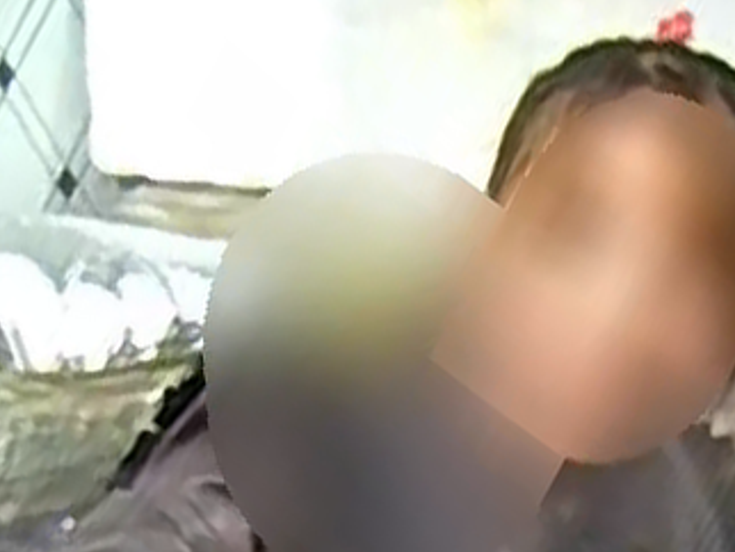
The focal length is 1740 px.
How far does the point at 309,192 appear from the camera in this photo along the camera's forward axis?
965 mm

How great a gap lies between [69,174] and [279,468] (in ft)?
2.93

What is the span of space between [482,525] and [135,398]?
29.9 centimetres

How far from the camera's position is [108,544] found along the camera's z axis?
0.87 metres

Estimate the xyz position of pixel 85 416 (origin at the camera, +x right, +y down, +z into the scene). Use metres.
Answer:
(-0.188, 0.094, 1.155)

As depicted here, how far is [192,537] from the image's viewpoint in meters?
0.88

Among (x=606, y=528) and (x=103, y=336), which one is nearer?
(x=606, y=528)

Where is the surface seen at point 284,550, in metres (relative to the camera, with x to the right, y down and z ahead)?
(-0.044, 0.146, 0.916)

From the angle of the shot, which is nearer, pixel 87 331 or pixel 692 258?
pixel 692 258

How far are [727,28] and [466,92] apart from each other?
0.25 metres

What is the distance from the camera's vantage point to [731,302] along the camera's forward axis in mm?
914

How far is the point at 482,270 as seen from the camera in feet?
3.11

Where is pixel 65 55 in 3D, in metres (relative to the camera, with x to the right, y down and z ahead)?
(-0.304, -0.221, 1.769)

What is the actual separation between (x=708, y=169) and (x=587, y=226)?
6.9 centimetres

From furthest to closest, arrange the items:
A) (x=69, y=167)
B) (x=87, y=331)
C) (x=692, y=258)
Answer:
1. (x=69, y=167)
2. (x=87, y=331)
3. (x=692, y=258)

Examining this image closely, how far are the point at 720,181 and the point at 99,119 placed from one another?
98.3 centimetres

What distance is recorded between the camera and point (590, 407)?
0.92 m

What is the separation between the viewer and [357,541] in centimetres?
94.1

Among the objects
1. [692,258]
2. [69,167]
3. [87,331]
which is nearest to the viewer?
[692,258]

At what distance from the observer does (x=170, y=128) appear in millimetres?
1769

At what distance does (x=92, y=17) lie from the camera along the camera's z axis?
5.833 feet

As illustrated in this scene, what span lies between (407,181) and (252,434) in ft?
0.56
